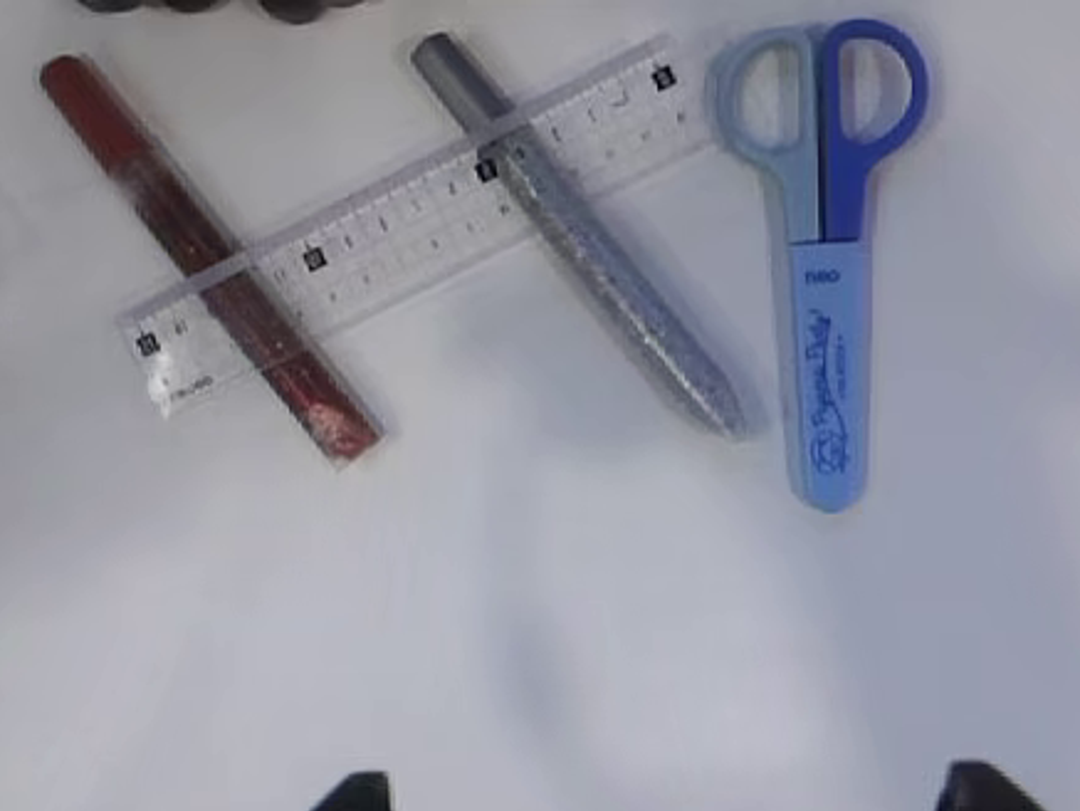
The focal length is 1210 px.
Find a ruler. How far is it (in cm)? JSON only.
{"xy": [364, 253], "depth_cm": 31.2}
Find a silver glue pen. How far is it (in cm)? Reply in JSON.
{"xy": [661, 344], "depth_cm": 31.1}
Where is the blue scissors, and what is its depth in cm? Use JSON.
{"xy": [821, 171], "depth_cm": 31.0}
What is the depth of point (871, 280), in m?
0.316
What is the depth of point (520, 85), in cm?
32.2
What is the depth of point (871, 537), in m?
0.320
